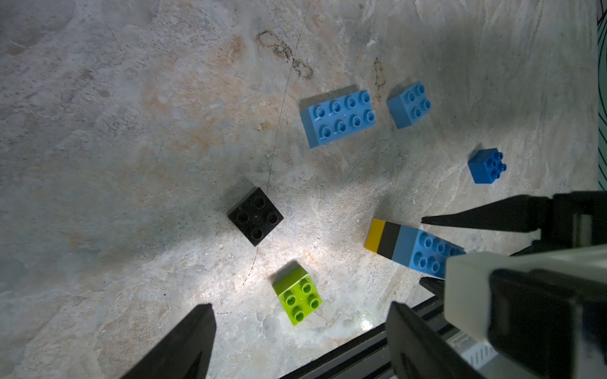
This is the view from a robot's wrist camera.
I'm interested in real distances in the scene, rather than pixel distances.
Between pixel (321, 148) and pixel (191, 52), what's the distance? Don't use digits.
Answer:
five inches
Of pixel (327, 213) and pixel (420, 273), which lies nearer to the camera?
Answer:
pixel (327, 213)
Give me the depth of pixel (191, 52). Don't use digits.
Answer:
six inches
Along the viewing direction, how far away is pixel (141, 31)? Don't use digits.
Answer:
six inches
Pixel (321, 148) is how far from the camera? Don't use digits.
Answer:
eight inches
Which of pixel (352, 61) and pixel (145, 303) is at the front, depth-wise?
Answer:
pixel (145, 303)
